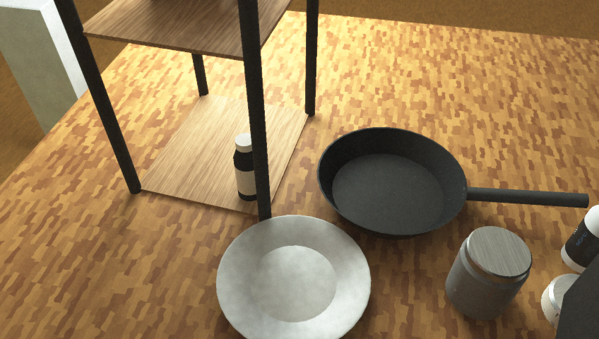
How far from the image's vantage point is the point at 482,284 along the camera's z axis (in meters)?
0.544

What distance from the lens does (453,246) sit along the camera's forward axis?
2.243ft

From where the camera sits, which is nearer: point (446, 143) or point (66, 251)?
point (66, 251)

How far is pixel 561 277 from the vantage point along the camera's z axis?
1.991 ft

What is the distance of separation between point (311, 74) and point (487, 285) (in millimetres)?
475

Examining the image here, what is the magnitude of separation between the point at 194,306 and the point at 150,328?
62 mm

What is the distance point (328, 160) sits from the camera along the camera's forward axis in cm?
77.1

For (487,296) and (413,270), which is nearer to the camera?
(487,296)

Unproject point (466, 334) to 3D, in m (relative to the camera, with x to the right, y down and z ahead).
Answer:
(0.218, 0.215, 0.587)

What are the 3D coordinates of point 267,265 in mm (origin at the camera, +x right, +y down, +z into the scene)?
(-47, 140, 654)

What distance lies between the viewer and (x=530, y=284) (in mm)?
639

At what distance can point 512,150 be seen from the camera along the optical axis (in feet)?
2.738

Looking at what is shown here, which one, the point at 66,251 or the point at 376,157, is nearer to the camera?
the point at 66,251

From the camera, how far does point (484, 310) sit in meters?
0.576

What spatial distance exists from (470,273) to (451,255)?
123 millimetres

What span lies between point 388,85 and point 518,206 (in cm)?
38.1

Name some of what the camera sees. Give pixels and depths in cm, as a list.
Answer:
- plate (293, 280): 63.8 cm
- bottle (244, 167): 68.3 cm

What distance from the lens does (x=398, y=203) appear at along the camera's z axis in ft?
2.425
